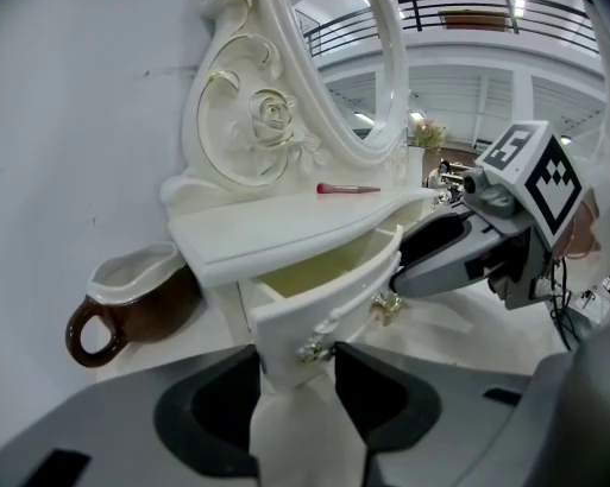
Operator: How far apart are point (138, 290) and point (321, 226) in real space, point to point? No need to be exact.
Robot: ~0.13 meters
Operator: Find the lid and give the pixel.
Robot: no lid visible
